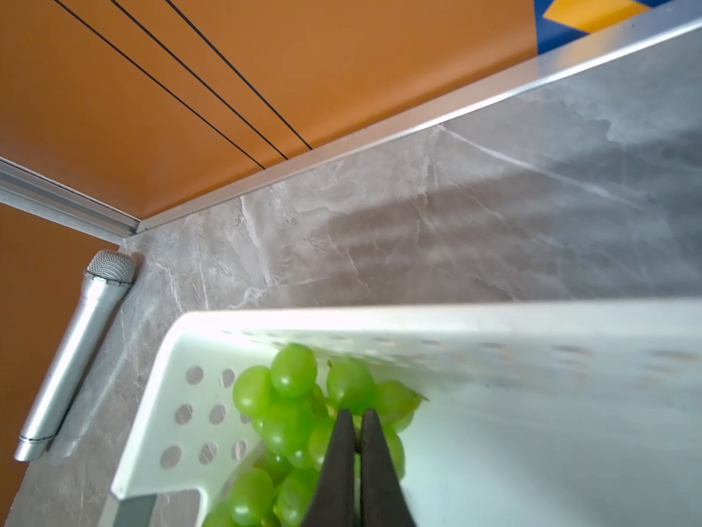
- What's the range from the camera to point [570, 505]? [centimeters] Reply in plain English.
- From where the picture was taken, point [570, 505] is about 10.3 centimeters away.
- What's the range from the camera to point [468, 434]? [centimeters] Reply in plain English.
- From where the picture was taken, point [468, 434] is about 12.6 centimeters away.
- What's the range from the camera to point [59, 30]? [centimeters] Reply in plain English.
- From where the picture was taken, point [59, 30] is about 23.0 centimeters away.
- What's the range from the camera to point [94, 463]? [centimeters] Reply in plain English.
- From where the picture was taken, point [94, 463] is about 29.4 centimeters away.
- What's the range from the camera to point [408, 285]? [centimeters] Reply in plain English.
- From where the picture was taken, point [408, 285] is about 16.6 centimeters away.
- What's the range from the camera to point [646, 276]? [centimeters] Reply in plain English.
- From where the picture was taken, point [646, 276] is about 11.0 centimeters away.
